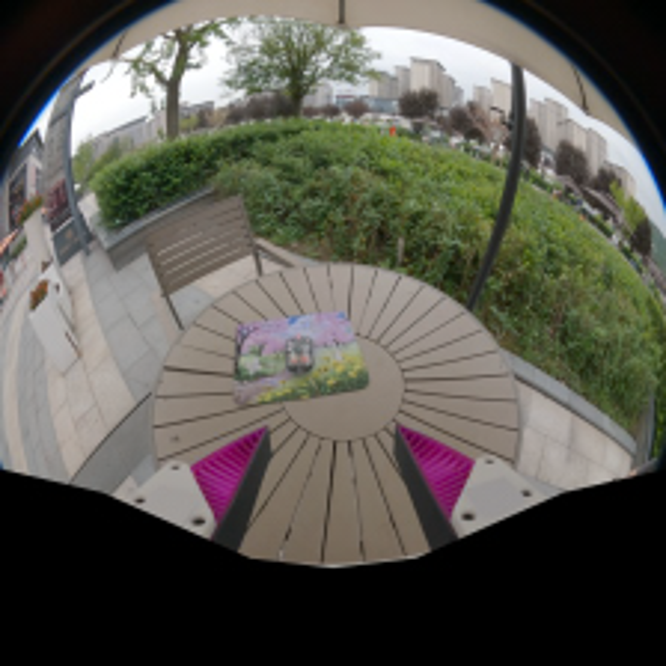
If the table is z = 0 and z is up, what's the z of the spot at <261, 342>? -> Its height is 0.0 in.
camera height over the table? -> It's 17.6 in up.
